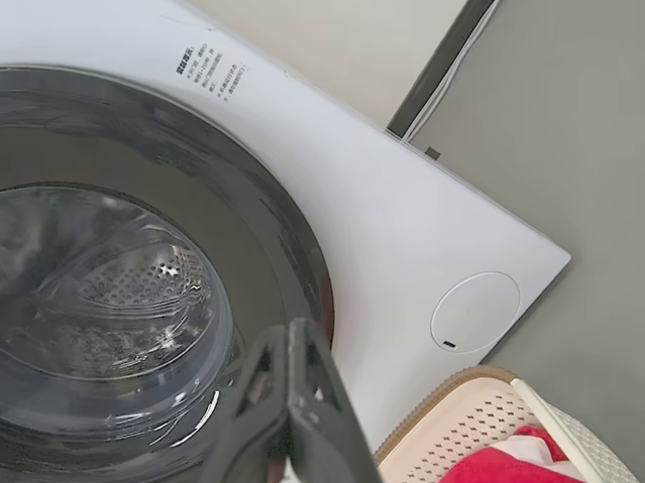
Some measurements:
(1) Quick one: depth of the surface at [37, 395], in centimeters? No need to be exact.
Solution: 53
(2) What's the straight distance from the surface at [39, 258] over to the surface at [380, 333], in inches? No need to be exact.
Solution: 15
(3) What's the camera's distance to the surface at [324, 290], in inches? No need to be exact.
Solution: 20
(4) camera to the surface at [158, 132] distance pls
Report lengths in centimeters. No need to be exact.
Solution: 40
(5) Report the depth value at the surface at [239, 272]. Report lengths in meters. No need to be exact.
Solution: 0.48
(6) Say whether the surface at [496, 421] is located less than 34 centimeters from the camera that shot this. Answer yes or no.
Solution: No.
